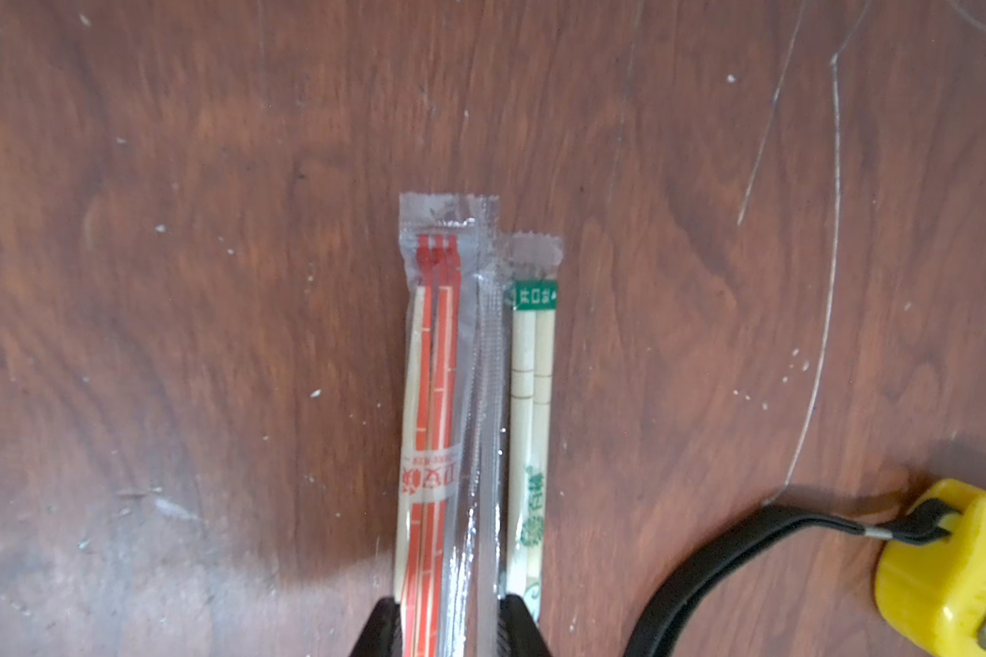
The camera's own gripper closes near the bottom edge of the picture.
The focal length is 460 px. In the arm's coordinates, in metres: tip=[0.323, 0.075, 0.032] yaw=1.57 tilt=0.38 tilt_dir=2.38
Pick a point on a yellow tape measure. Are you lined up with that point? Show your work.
Yellow tape measure: pixel (979, 572)
Spot straight below the gripper: (447, 584)
Gap right in the image: about 0.161 m
Gap up in the image: about -0.014 m, after correcting for the viewing angle (in raw pixels, the point is above the landing spot)
Image right, in the arm's axes = (cos(yaw), sin(yaw)) = (cos(1.57), sin(1.57)) = (0.001, 1.000)
Image up, in the arm's axes = (-sin(yaw), cos(yaw)) = (-1.000, 0.001)
Move = gap right * image right + gap up * image up = 0.161 * (0.001, 1.000) + (-0.014) * (-1.000, 0.001) = (0.014, 0.161) m
Target = tip + move = (0.323, 0.075) + (0.014, 0.161) = (0.337, 0.236) m
Distance to move = sqrt(0.014^2 + 0.161^2) = 0.162 m
Lined up (within 0.02 m)? 0.162 >= 0.02, so no
